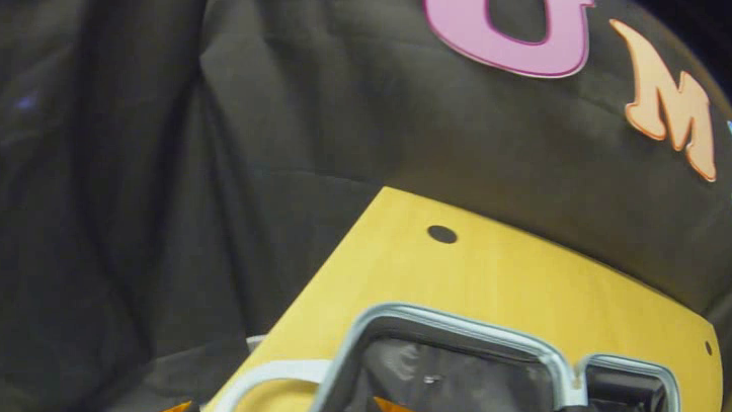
Looking at this photo, what's the depth of point 147,365? Give it in mm.
Its depth is about 587 millimetres.
From this vantage point, how far off is point 336,221? Give it in mm.
The depth is 745 millimetres.
Work out how far point 346,398 is from the camera's viewpoint. Give it in mm.
Looks like 209 millimetres.
If I'm looking through this camera, how far away is point 312,200? Give it in mm.
Maybe 728 millimetres.
Identify whichever of point 44,101 and point 354,55 lies farther from the camera.
Point 354,55, it's more distant.
From where this photo was taken, how far away is point 418,245? Give it in mm.
It's about 516 millimetres away.
